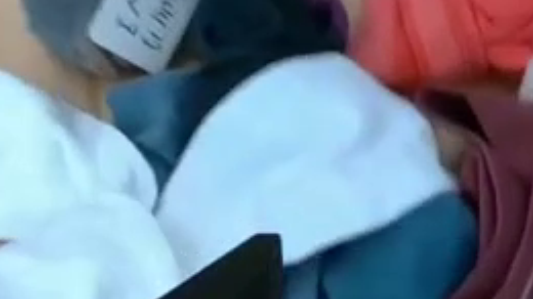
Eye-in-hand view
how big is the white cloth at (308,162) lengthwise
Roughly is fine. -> about 11 cm
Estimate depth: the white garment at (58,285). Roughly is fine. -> about 22 cm
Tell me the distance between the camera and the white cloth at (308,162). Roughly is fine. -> about 22 cm
